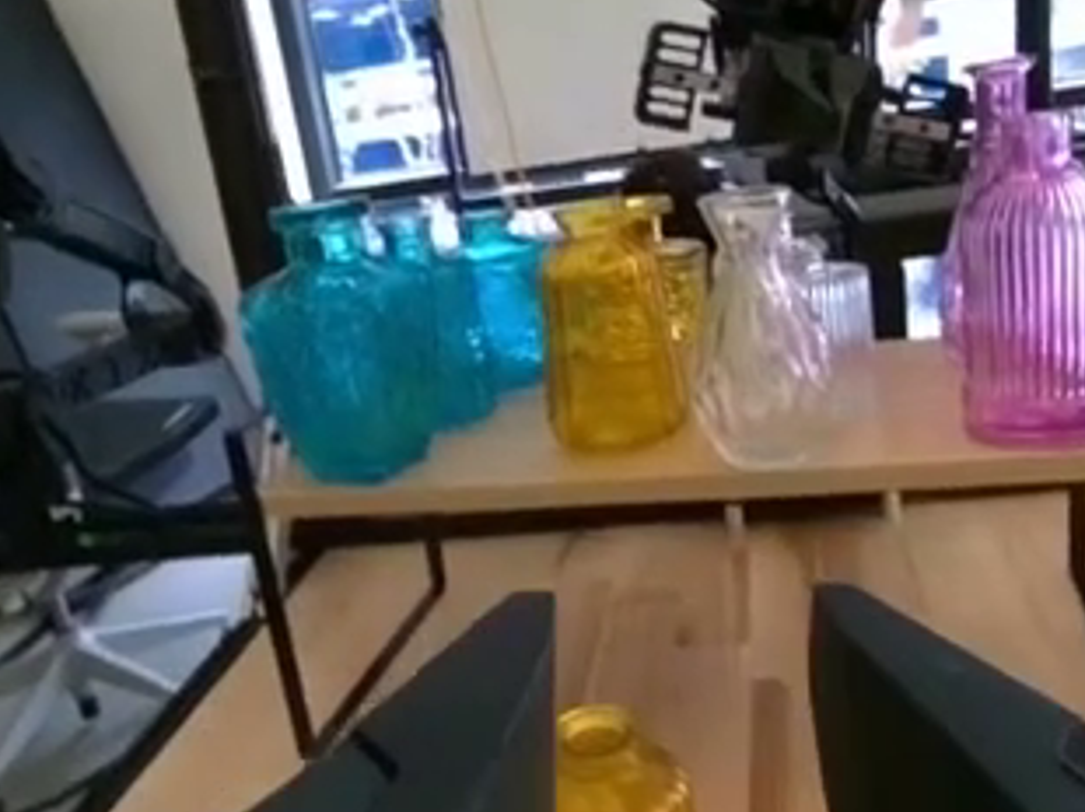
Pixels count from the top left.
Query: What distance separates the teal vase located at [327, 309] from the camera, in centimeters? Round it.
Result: The camera is 51 centimeters from the teal vase located at [327, 309].
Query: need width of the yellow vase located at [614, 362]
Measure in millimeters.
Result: Roughly 55 millimeters.
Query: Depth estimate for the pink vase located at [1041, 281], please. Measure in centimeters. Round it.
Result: Roughly 45 centimeters.
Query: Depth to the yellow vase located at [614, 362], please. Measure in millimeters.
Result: 508 millimeters, roughly.
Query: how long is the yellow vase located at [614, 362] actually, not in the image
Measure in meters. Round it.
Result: Estimated 0.11 meters.
